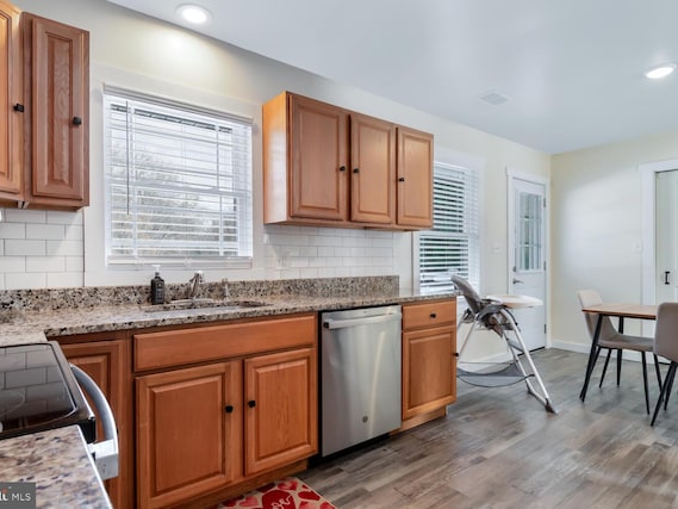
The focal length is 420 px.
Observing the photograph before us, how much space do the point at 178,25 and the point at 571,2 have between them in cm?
218

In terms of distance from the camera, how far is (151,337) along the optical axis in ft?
5.57

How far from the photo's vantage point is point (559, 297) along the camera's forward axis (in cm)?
533

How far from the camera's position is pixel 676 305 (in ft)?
9.43

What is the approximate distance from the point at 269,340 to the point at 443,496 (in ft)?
3.76

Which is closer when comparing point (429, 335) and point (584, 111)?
point (429, 335)

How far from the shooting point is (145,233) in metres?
2.37

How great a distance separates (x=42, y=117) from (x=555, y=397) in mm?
3934

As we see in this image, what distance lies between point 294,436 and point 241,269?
1.08 metres

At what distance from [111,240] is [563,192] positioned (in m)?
5.16

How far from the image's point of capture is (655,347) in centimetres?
301

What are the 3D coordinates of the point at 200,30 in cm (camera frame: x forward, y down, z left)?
(244, -132, 82)

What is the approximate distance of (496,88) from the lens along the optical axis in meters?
3.32

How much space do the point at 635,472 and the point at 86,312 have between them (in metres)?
2.94

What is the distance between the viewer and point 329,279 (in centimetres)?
309

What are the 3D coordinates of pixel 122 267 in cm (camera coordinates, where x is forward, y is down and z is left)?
(225, 7, 118)

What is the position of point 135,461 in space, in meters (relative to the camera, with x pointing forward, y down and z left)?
(1.68, 0.84, 0.83)

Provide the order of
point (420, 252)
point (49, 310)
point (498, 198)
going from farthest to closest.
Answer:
1. point (498, 198)
2. point (420, 252)
3. point (49, 310)

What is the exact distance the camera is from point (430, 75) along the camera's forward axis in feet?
10.1

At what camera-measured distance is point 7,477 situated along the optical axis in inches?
19.5

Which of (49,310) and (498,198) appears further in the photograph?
(498,198)

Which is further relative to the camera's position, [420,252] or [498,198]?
[498,198]

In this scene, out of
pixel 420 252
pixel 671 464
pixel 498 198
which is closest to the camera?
pixel 671 464
